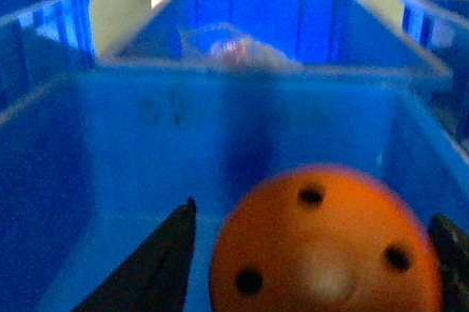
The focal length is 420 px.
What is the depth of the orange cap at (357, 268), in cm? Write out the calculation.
Real span: about 4.2 cm
Opposite edges: (210, 268), (438, 268)
Span in pixels = 438 - 210 = 228 px
Distance from the camera = focal length * real span / span in pixels = 420 * 4.2 / 228 = 7.7 cm
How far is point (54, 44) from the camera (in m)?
0.689
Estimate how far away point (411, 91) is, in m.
0.384
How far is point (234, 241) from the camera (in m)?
0.079
